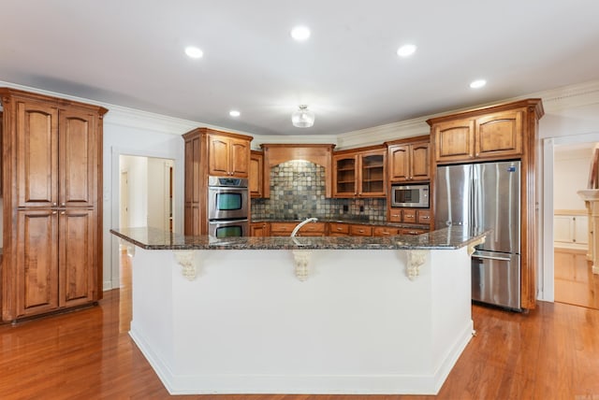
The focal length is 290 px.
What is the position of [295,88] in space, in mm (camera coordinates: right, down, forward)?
(-48, -1280, 3355)

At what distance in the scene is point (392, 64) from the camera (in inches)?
109

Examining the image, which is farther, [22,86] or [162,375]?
[22,86]

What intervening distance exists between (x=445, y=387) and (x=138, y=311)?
2498mm

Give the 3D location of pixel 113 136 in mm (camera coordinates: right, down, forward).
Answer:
(-2555, -869, 4031)

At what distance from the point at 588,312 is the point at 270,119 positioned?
463cm

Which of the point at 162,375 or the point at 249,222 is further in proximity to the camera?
the point at 249,222

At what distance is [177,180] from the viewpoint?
471 centimetres

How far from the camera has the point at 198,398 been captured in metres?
1.85

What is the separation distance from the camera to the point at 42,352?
2.44 metres

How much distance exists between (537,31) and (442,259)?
187cm

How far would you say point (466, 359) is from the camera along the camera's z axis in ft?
7.59

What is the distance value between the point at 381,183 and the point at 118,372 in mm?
4205

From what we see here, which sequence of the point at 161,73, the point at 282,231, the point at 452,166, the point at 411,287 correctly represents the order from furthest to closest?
the point at 282,231, the point at 452,166, the point at 161,73, the point at 411,287

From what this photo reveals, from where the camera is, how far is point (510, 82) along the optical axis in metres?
3.20

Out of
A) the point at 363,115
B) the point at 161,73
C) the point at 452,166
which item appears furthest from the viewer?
the point at 363,115

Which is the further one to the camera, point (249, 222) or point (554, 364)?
point (249, 222)

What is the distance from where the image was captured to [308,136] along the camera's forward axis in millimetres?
5785

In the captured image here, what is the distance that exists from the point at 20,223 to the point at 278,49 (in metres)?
3.10

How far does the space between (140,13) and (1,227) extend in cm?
298

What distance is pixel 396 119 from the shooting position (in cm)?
463

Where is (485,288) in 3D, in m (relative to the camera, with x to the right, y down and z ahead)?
(2.20, 1.05, 3.48)

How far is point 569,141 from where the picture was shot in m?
3.45
